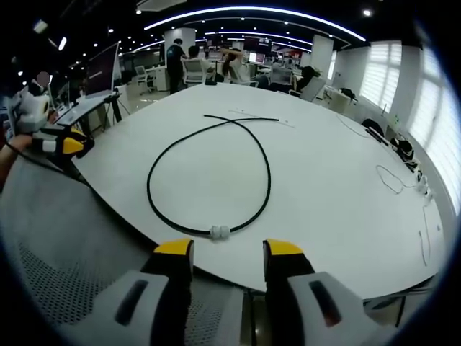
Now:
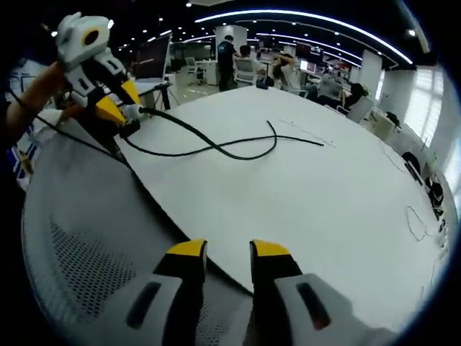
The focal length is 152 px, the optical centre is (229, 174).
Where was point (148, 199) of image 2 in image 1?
[113, 214]
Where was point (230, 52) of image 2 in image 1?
[178, 55]
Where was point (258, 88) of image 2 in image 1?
[207, 85]
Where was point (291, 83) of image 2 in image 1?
[240, 77]
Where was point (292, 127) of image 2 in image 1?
[243, 115]
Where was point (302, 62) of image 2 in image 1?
[250, 54]
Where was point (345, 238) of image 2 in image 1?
[323, 210]
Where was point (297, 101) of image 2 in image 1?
[248, 91]
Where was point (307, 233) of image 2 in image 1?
[282, 213]
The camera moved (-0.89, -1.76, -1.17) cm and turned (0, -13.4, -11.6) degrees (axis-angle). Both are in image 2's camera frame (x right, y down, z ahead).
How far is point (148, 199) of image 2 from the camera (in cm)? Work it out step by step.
Same point in image 1: (113, 214)
Lens distortion: too large to triangulate
Depth by eye ≈ 30.9 cm
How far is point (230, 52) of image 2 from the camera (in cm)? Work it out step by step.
Same point in image 1: (178, 55)
Lens distortion: too large to triangulate
Depth by eye ≈ 265.2 cm
